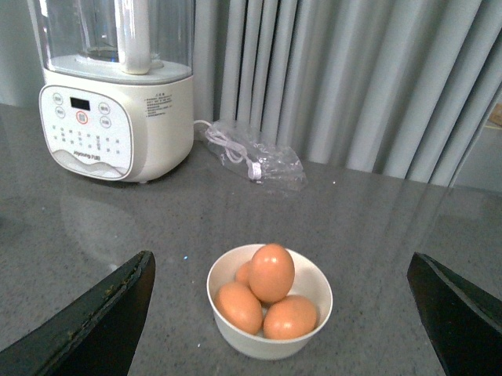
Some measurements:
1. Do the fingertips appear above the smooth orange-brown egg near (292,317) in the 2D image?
Yes.
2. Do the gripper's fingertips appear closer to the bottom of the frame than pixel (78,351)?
No.
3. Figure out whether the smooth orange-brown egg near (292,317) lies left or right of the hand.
Right, I think.
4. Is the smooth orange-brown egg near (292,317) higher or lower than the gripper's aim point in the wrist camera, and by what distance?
Offset is 0.159 metres down.
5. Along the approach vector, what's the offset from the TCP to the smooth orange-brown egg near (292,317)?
Approximately 0.103 metres.
